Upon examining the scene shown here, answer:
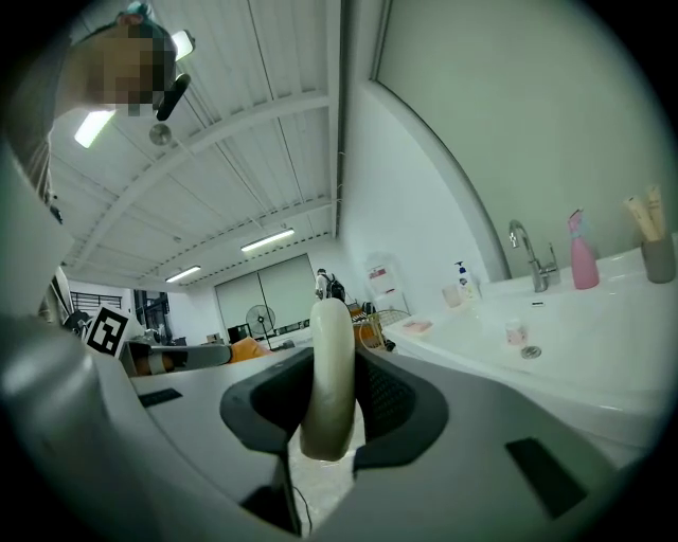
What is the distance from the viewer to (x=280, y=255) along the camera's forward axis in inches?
195.00

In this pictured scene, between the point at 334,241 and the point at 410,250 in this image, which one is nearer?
the point at 410,250

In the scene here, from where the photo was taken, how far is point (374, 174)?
1382 mm

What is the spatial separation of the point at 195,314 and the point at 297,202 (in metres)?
5.542

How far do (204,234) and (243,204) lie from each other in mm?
1166

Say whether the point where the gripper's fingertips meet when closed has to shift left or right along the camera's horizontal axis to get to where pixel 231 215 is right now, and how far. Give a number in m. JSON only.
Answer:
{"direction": "left", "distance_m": 1.968}

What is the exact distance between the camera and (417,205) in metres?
0.966

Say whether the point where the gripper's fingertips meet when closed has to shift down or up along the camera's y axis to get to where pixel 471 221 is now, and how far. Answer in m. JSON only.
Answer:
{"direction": "up", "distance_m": 0.284}

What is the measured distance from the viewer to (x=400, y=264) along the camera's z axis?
4.951 feet

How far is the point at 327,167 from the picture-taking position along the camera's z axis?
92.11 inches

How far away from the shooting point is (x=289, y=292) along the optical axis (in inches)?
191.82

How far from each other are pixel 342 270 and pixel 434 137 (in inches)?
170.43

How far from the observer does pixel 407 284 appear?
1.496 meters

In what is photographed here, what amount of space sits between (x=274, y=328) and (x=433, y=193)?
527.9 centimetres

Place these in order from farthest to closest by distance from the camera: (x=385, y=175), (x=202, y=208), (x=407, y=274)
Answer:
(x=202, y=208), (x=407, y=274), (x=385, y=175)

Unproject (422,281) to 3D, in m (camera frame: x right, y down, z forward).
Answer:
(0.685, 0.105, 1.221)

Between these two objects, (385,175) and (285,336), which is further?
(285,336)

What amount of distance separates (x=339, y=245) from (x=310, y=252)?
3.067 feet

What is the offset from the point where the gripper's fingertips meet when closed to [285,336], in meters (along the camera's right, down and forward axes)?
(-1.605, 2.006, 4.385)

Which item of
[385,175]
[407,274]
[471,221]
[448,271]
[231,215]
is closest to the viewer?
[471,221]

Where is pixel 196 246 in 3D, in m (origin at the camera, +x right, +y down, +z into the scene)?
(-3.182, -0.498, 2.859)

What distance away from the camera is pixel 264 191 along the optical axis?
7.672 feet

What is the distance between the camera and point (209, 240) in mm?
2895

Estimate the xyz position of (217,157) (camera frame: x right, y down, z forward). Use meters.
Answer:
(-1.465, -1.348, 1.419)

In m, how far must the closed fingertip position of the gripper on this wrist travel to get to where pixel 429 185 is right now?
1.014

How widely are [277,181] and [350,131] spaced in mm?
1355
